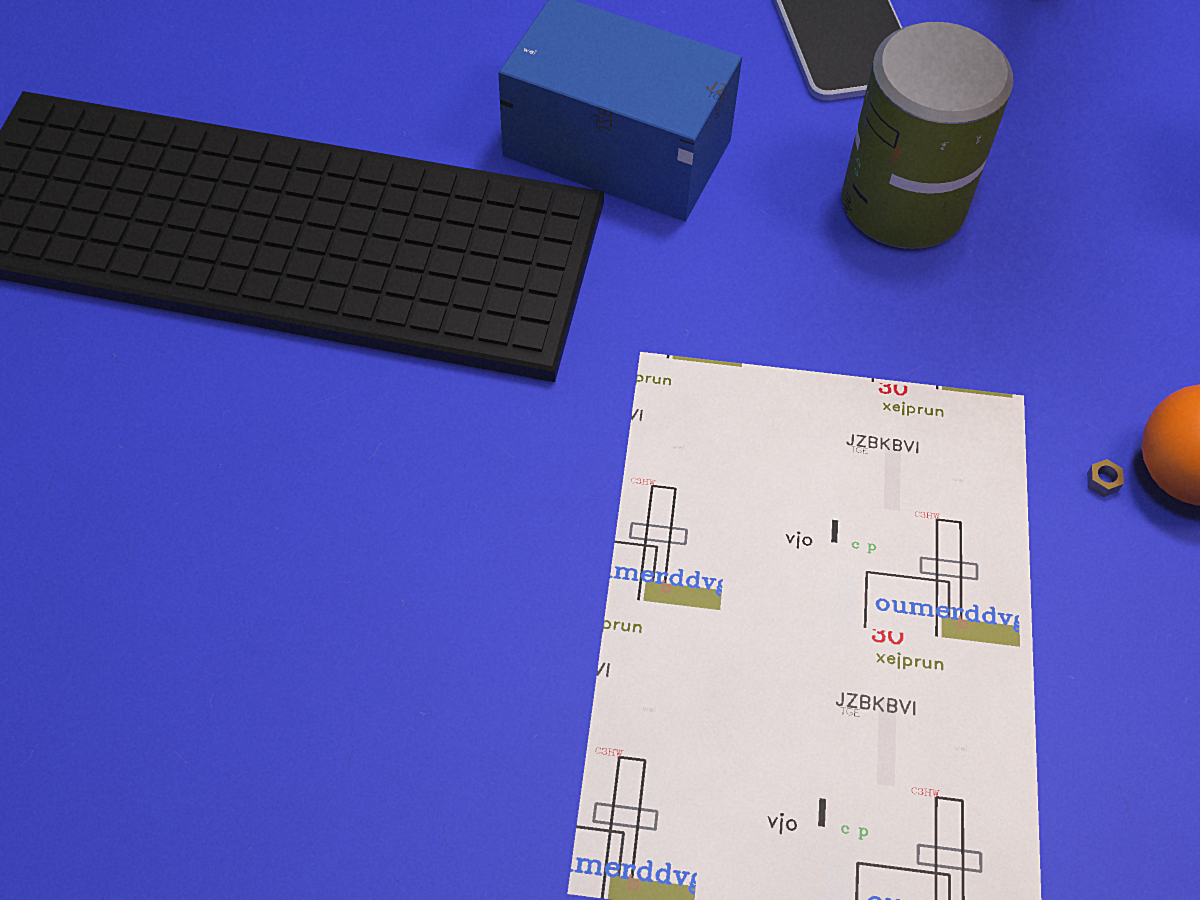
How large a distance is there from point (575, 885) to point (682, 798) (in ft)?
0.207

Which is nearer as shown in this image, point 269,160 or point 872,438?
point 872,438

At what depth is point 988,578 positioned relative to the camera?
731mm

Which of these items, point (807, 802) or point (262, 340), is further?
point (262, 340)

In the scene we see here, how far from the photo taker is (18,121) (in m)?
0.859

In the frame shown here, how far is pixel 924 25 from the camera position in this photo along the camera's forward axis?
2.561 feet

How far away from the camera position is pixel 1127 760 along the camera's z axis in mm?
683

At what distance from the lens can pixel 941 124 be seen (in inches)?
29.57

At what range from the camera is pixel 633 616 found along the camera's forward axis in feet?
2.348

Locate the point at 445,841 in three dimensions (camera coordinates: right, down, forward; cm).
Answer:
(-7.0, 17.7, 65.6)

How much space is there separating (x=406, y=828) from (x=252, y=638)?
0.123 meters

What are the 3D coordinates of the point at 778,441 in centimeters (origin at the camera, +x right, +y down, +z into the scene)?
(9.5, -0.5, 77.1)

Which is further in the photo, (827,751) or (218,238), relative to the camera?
(218,238)

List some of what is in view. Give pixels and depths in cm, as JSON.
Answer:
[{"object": "can", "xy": [925, 133], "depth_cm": 75.9}]

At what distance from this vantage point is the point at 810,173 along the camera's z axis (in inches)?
34.26

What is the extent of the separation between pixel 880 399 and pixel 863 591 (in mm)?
117

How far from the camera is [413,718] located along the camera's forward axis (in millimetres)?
686

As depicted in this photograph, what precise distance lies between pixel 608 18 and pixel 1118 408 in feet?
1.182
